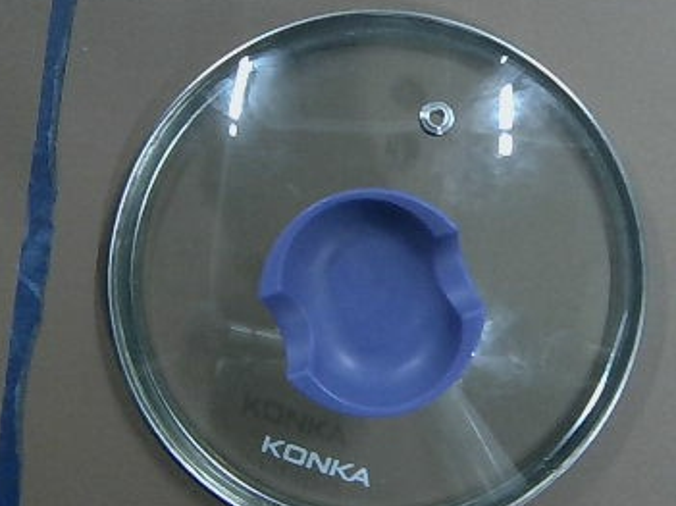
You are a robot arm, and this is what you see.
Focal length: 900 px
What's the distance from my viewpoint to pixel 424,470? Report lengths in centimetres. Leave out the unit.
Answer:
30.4
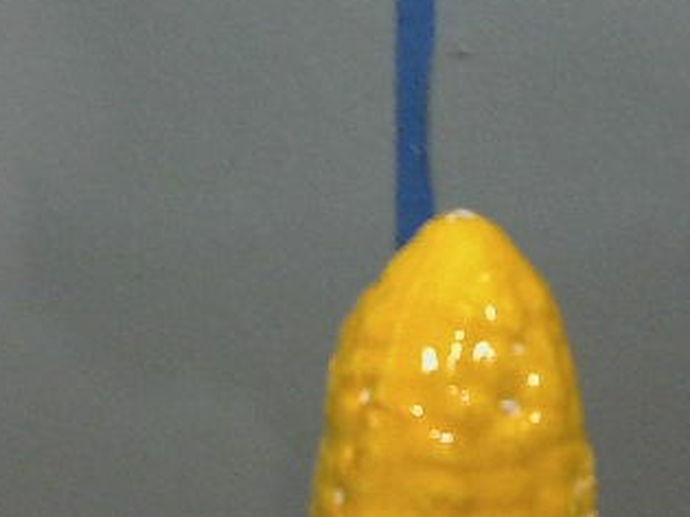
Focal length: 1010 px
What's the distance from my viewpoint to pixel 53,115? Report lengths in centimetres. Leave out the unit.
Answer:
25.6
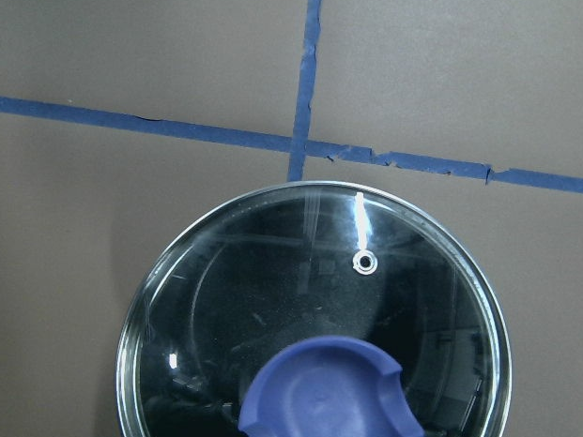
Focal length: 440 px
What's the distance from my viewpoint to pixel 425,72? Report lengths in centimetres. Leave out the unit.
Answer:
28.4
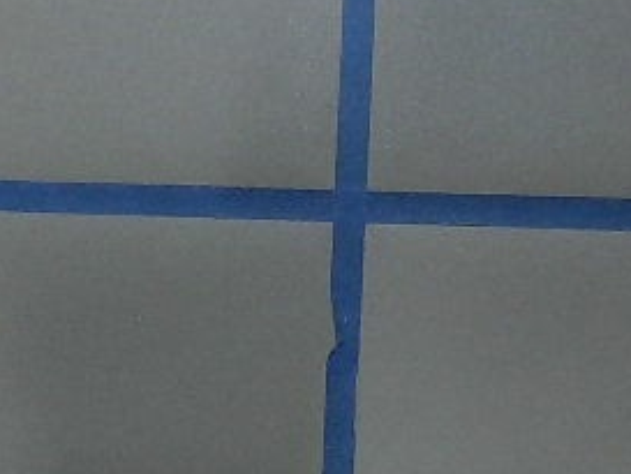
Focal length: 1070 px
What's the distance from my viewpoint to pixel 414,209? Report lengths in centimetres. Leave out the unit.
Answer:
33.3
